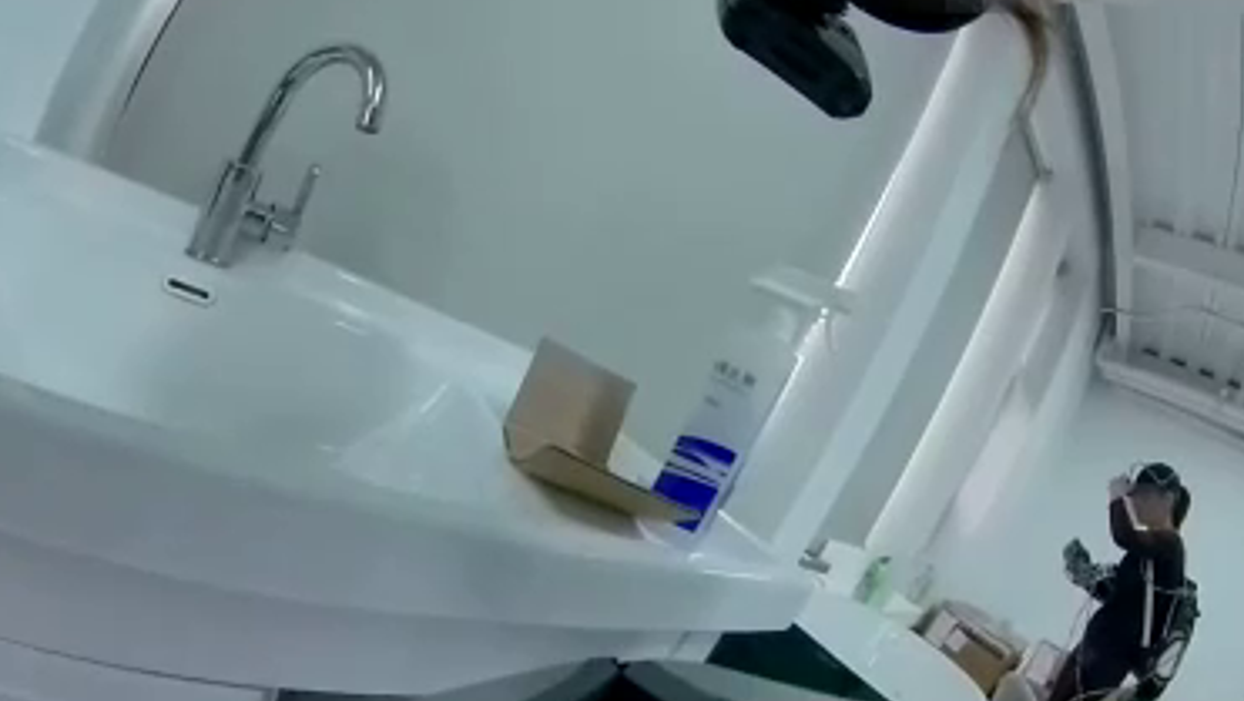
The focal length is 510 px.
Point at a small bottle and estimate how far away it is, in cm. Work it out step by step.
Position in the image: (762, 350)
Endpoints: (669, 498), (813, 275)
Size in pixels = sqrt((813 - 669)^2 + (498 - 275)^2) = 265 px
True size: about 22.1 cm
Distance = focal length * true size / size in pixels = 510 * 22.1 / 265 = 42.5 cm
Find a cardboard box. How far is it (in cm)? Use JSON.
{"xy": [568, 407], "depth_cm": 52.4}
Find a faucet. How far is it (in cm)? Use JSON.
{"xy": [233, 216], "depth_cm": 43.2}
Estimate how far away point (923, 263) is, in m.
1.294
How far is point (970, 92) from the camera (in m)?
1.253
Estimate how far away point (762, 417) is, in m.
0.402
